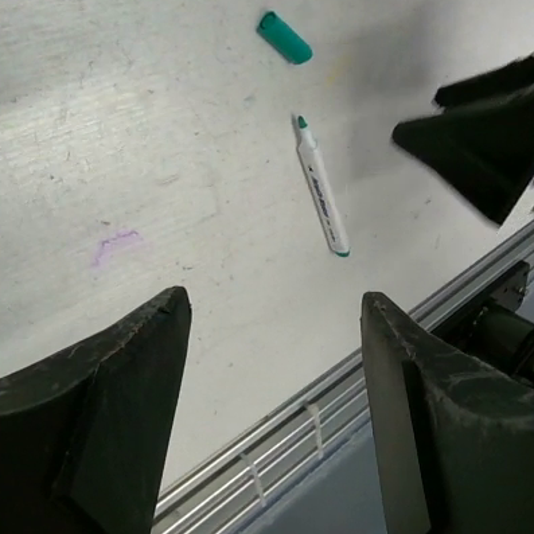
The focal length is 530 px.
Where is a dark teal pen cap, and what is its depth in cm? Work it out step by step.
Location: (273, 30)
Opposite edges: (262, 17), (306, 61)
Size in pixels = √((306 − 262)² + (61 − 17)²) = 62 px
Physical size ≈ 3.2 cm
Depth = focal length × physical size ÷ size in pixels = 530 × 3.2 ÷ 62 = 27.4 cm
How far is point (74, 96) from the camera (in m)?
0.216
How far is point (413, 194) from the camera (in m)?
0.410
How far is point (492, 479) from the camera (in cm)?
5.3
